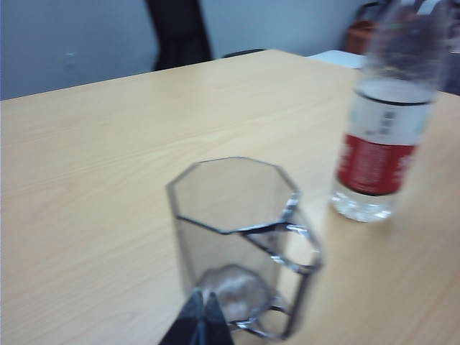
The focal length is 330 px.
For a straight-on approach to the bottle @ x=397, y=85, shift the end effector 13.1 centimetres right and 1.6 centimetres up.
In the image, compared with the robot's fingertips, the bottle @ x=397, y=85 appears higher.
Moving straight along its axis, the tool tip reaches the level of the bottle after 18.9 centimetres.
